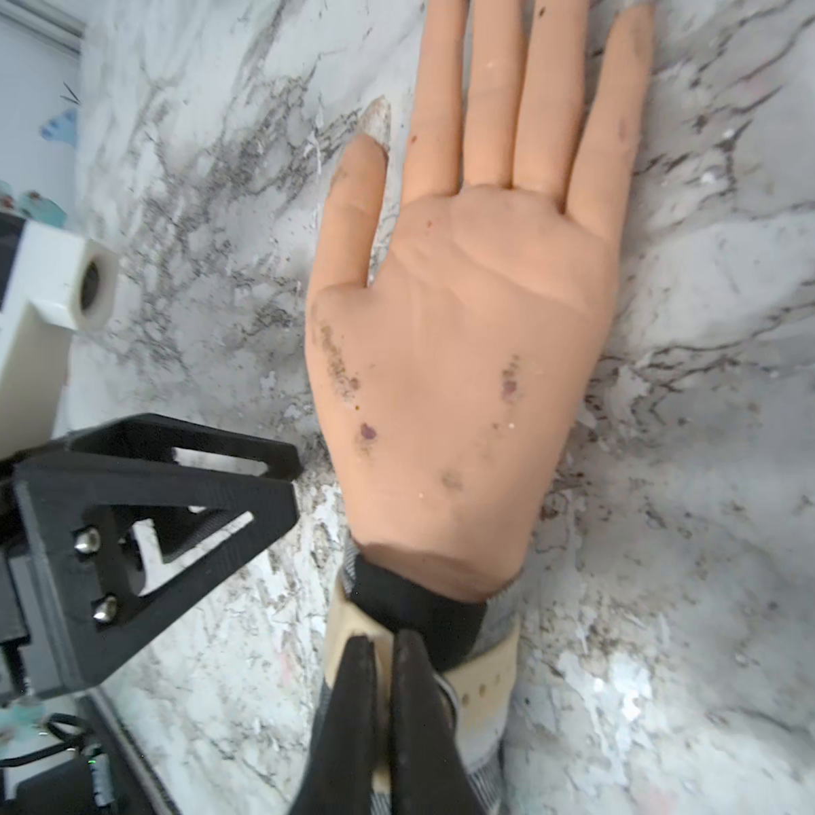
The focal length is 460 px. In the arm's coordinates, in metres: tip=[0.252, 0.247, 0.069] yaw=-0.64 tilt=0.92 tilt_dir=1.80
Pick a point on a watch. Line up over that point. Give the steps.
Watch: pixel (485, 678)
Where the gripper would land: (521, 595)
Gap right in the image ≈ 0.010 m, ignoring height (the point only appears left of the landing spot because of the viewpoint)
Gap up in the image ≈ -0.007 m
Image right, in the arm's axes = (cos(yaw), sin(yaw)) = (cos(-0.64), sin(-0.64)) = (0.802, -0.597)
Image up, in the arm's axes = (-sin(yaw), cos(yaw)) = (0.597, 0.802)
Move = gap right × image right + gap up × image up = 0.010 × (0.802, -0.597) + (-0.007) × (0.597, 0.802) = (0.004, -0.012) m
Target = tip + move = (0.252, 0.247) + (0.004, -0.012) = (0.256, 0.235) m
Distance to move = √(0.004² + (-0.012)²) = 0.013 m
Lined up to begin with (within 0.02 m)? 0.013 < 0.02, so yes
